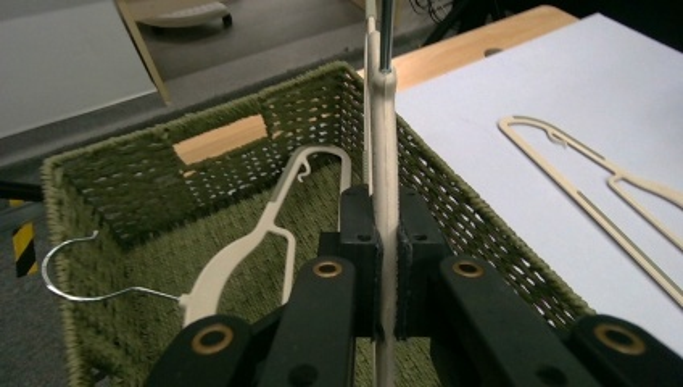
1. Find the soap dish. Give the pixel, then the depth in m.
I can't spot any soap dish.
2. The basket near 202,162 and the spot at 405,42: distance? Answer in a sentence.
A straight line from the basket near 202,162 to the spot at 405,42 would be 1.629 m long.
